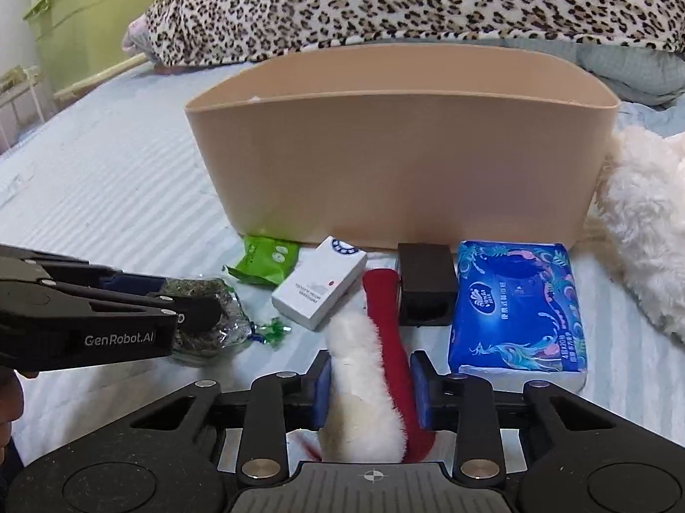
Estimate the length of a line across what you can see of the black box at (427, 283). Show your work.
Actual size ≈ 4.9 cm
Endpoints: (427, 244), (427, 326)
Size in pixels = 326 - 244 = 82 px
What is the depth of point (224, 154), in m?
0.224
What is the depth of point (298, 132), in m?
0.199
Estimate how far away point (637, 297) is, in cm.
21.4
